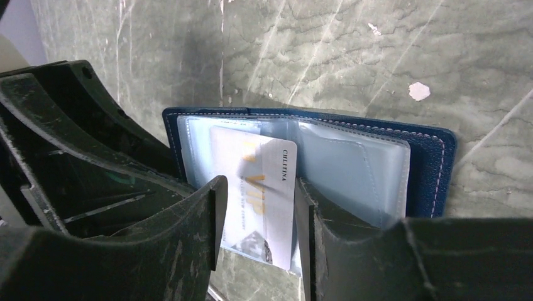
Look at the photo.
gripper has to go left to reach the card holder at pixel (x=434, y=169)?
No.

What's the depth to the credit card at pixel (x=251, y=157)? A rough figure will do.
Approximately 15 cm.

